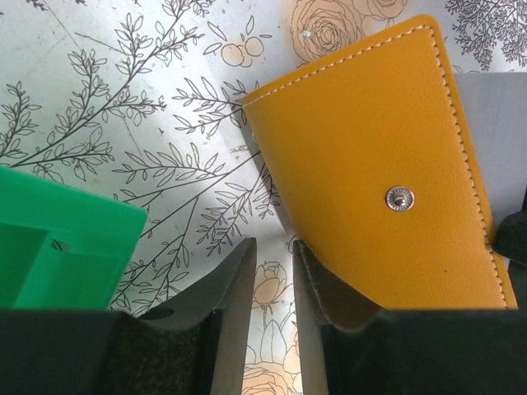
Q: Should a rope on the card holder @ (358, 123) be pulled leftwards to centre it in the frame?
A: yes
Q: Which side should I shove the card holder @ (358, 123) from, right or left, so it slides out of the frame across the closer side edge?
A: left
